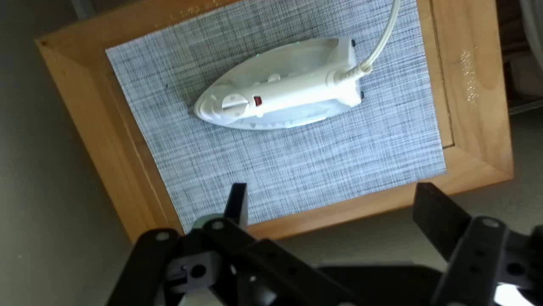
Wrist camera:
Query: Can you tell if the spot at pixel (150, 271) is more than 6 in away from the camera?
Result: no
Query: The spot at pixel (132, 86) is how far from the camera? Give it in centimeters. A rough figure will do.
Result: approximately 48 cm
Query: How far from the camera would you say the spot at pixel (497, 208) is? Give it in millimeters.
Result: approximately 536 mm
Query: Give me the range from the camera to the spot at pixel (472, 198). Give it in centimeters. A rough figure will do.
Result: approximately 57 cm
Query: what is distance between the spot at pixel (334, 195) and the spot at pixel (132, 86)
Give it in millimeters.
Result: approximately 358 mm
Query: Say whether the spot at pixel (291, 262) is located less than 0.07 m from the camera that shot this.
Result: no
